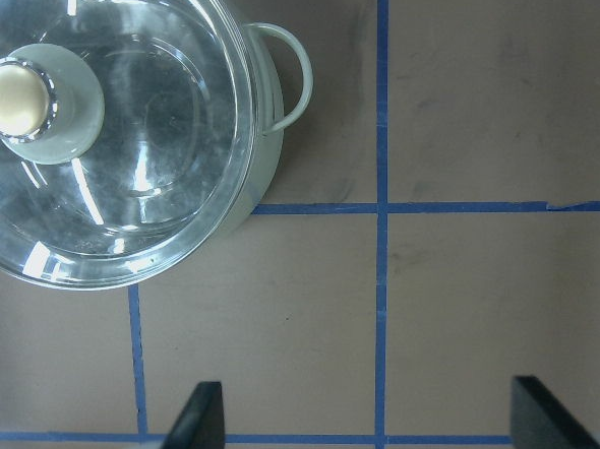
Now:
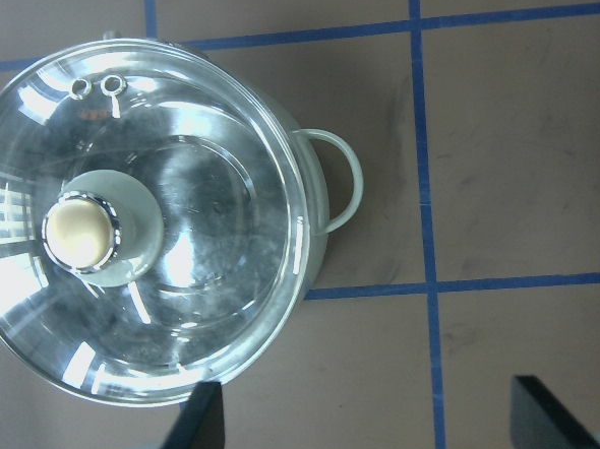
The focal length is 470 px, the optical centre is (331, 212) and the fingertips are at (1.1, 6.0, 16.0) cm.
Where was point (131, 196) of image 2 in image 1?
[73, 73]
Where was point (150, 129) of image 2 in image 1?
[104, 25]
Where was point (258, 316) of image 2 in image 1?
[201, 209]
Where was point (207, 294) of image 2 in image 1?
[159, 198]
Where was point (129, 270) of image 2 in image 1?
[68, 148]
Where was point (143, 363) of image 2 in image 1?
[85, 253]
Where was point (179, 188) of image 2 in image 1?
[131, 88]
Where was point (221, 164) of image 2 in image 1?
[174, 66]
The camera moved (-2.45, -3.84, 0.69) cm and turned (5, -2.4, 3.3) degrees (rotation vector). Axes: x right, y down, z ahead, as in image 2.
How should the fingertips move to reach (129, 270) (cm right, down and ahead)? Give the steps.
In image 1: (68, 148)
Lens distortion: small
Without the rotation = (68, 148) rotated by (-5, 2.4, -3.3) degrees = (93, 205)
Disparity in y = 205 - 270 = -65 px
Pixels from centre = 205 - 212 = -7 px
Depth = (focal length * move down - pixels from centre * move ahead) / disparity = (470 * (-3.84) - (-7) * 0.69) / (-65) = (-1804.8 - (-4.83)) / (-65) = -1799.97 / (-65) = 27.7 cm
Right of the camera = (x - centre x) * depth / focal length = (129 - 331) * 27.7 / 470 = -11.9 cm
Down from the camera = (y - centre y) * depth / focal length = (270 - 212) * 27.7 / 470 = 3.4 cm
Offset = (right, down, depth) - fingertips = (-11.9, 3.4, 27.7) - (1.1, 6.0, 16.0) = (-13.0, -2.6, 11.7) cm
Would closing now pinch that exact spot? no
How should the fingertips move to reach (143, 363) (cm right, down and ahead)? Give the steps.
In image 1: (85, 253)
Lens distortion: small
Without the rotation = (85, 253) rotated by (-5, 2.4, -3.3) degrees = (111, 307)
Disparity in y = 307 - 363 = -56 px
Pixels from centre = 307 - 212 = 95 px
Depth = (focal length * move down - pixels from centre * move ahead) / disparity = (470 * (-3.84) - 95 * 0.69) / (-56) = (-1804.8 - 65.55) / (-56) = -1870.35 / (-56) = 33.4 cm
Right of the camera = (x - centre x) * depth / focal length = (143 - 331) * 33.4 / 470 = -13.4 cm
Down from the camera = (y - centre y) * depth / focal length = (363 - 212) * 33.4 / 470 = 10.7 cm
Offset = (right, down, depth) - fingertips = (-13.4, 10.7, 33.4) - (1.1, 6.0, 16.0) = (-14.5, 4.7, 17.4) cm
Would closing now pinch that exact spot? no
